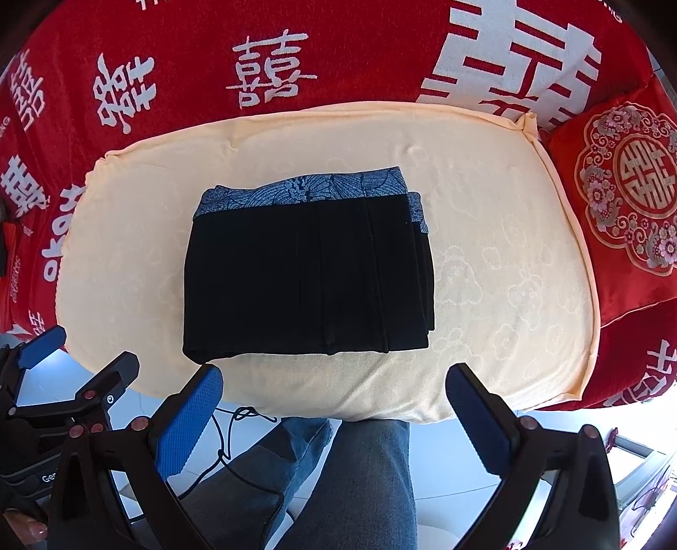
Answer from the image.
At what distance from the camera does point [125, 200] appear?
42.3cm
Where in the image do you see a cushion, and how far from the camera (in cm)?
[511, 262], 36.3cm
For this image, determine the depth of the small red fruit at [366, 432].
I don't see the small red fruit anywhere in the frame.
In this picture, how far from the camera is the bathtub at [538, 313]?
No bathtub in view, so I can't say.
